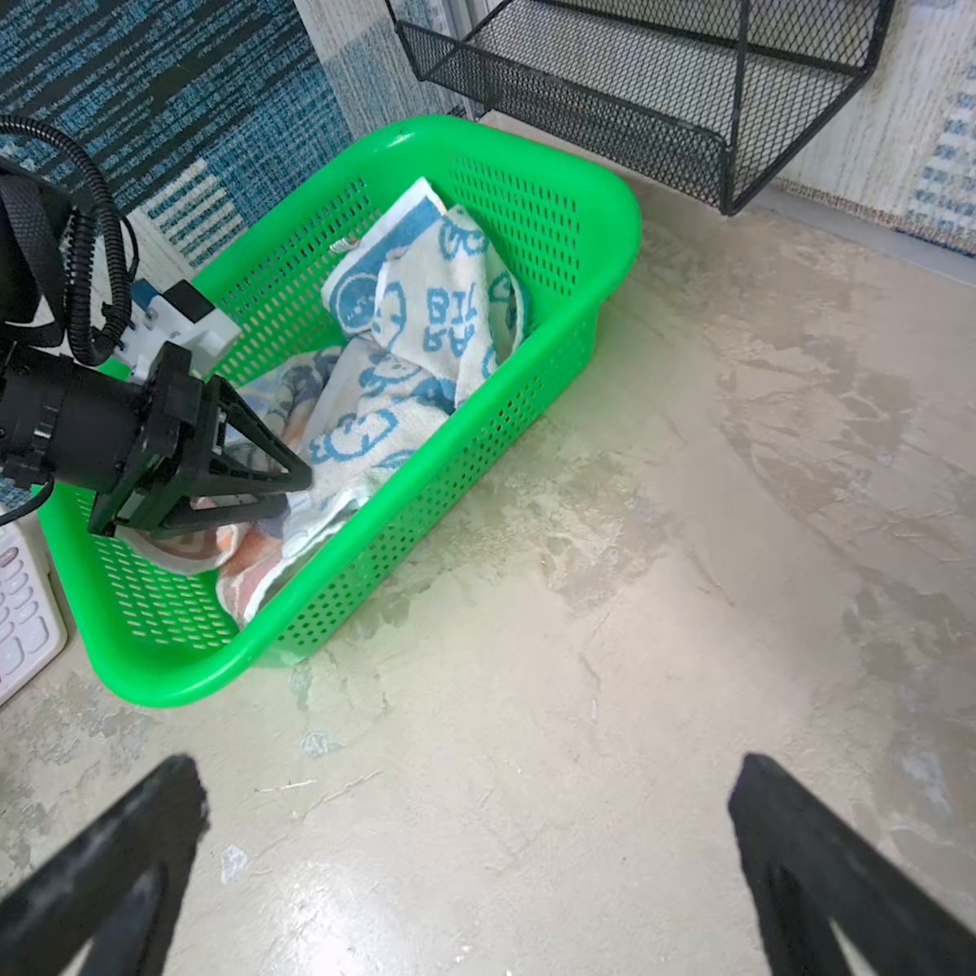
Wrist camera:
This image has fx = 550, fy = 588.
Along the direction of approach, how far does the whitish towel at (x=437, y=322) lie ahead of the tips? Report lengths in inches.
13.3

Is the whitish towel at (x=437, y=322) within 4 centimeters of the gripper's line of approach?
yes

